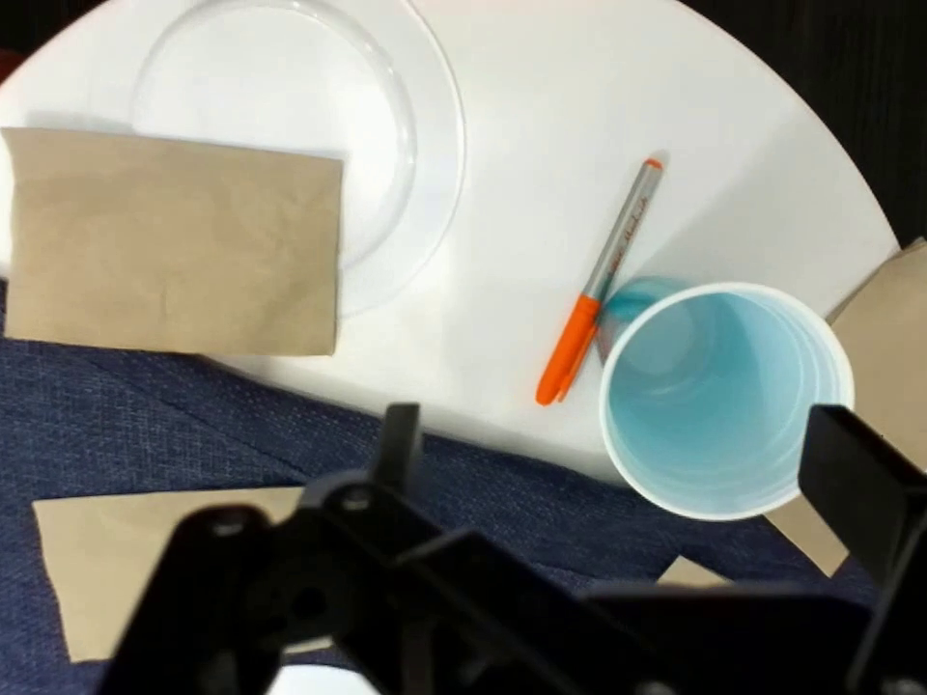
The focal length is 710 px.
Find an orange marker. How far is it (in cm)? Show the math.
Location: (580, 324)
Endpoints: (546, 404), (656, 160)
Apparent size = √((656 − 546)² + (404 − 160)²) = 268 px
Physical size ≈ 14.1 cm
Distance from the camera = focal length × physical size / apparent size = 710 × 14.1 / 268 = 37.4 cm
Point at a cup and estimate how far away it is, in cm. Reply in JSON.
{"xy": [722, 355], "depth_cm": 38.1}
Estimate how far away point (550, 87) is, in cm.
35.3
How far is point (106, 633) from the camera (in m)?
0.42
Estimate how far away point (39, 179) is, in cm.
35.6
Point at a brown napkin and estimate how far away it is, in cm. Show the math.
Location: (177, 233)
Endpoints: (13, 234), (336, 254)
Apparent size = √((336 − 13)² + (254 − 234)²) = 324 px
Physical size ≈ 16.4 cm
Distance from the camera = focal length × physical size / apparent size = 710 × 16.4 / 324 = 35.9 cm
